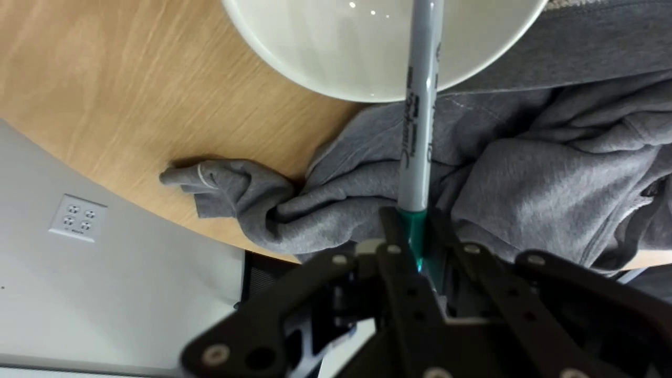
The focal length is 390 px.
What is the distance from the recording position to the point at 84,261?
1.149 m

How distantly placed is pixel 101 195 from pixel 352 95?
4.232ft

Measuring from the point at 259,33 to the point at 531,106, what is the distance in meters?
0.206

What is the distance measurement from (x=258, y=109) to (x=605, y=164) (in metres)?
0.236

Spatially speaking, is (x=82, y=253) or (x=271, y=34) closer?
(x=271, y=34)

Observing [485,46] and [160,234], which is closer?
[485,46]

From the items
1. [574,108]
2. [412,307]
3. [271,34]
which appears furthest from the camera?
[574,108]

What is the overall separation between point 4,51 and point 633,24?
0.375m

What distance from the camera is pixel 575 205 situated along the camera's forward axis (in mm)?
263

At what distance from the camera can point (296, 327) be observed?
97 mm

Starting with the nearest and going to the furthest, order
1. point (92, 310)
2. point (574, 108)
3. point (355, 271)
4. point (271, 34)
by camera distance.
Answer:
point (355, 271)
point (271, 34)
point (574, 108)
point (92, 310)

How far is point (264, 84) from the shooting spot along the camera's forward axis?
0.898ft

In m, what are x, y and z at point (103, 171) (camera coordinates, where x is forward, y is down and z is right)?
(0.382, -0.018, -0.233)

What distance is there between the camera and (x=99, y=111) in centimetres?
30.3

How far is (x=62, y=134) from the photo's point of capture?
33.0cm

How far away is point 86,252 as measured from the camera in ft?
3.800

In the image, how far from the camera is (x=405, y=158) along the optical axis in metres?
0.152

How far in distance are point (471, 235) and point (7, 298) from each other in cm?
121.7

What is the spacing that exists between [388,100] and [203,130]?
0.185 meters

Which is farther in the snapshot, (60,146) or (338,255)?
(60,146)

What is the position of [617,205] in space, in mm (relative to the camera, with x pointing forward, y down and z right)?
(264, 10, 190)

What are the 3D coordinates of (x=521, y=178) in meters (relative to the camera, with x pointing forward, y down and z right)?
(0.266, -0.008, 0.125)

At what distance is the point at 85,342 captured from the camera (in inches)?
42.77
